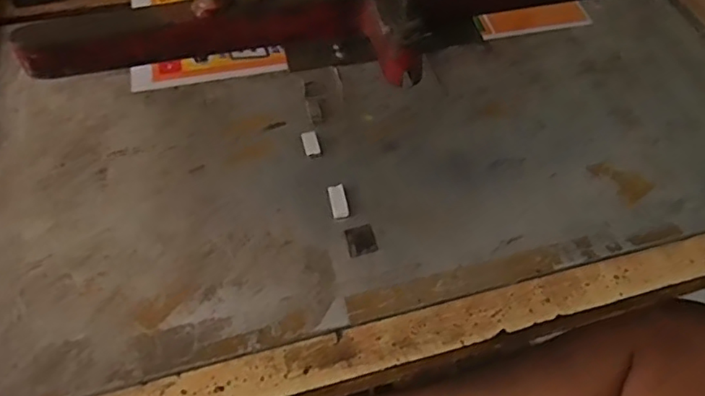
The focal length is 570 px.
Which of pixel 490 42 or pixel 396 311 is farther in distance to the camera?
pixel 490 42

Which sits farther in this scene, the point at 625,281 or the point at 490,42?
the point at 490,42

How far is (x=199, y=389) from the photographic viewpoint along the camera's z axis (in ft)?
1.292

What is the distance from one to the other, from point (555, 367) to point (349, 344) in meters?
0.284

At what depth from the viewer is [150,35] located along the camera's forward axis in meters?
0.409

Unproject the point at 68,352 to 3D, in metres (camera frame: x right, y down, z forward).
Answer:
(-0.184, 0.101, 0.409)

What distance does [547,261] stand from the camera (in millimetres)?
430

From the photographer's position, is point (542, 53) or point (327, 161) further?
point (542, 53)

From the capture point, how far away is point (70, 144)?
1.703 ft

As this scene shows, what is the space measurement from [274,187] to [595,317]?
274 millimetres

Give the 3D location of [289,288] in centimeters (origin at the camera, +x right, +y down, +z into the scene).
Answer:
(-4.4, 6.6, 42.7)

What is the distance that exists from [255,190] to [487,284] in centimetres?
20.1

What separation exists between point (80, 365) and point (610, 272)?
0.380m

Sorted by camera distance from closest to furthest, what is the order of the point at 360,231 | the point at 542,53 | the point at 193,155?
the point at 360,231 < the point at 193,155 < the point at 542,53

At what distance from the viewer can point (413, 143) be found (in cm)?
49.9

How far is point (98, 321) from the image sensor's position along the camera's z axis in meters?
0.420

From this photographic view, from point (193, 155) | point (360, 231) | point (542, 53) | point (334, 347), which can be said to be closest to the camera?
point (334, 347)

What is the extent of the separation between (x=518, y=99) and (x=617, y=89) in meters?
0.098

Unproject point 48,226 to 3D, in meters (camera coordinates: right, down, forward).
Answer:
(-0.227, 0.021, 0.467)

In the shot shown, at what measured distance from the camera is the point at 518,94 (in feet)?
1.753

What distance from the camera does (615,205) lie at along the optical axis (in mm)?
459

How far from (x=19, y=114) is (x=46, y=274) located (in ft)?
0.586

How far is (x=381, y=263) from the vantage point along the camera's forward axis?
1.432 ft
